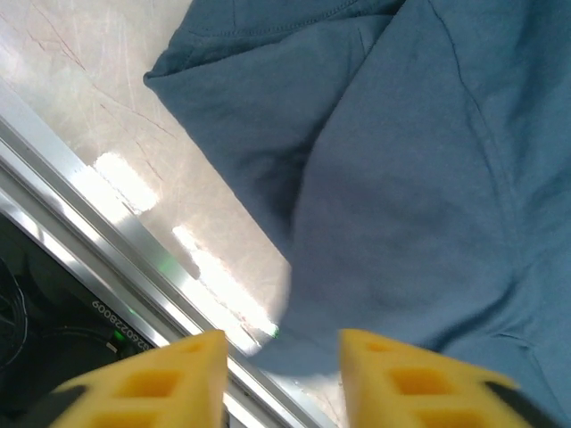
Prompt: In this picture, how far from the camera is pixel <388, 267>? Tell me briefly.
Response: The distance between the lens and pixel <388, 267> is 0.219 m.

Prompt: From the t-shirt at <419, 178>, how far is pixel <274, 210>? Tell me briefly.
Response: The straight-line distance between the t-shirt at <419, 178> and pixel <274, 210> is 0.088 m.

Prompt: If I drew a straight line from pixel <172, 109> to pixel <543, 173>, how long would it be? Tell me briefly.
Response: From pixel <172, 109> to pixel <543, 173> it is 0.219 m.

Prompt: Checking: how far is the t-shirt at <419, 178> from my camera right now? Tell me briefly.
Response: Relative to the camera, the t-shirt at <419, 178> sits at a depth of 0.205 m.

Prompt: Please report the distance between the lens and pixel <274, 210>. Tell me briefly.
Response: Looking through the camera, pixel <274, 210> is about 0.198 m away.

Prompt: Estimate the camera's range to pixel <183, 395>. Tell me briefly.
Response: The distance between the lens and pixel <183, 395> is 0.060 m.

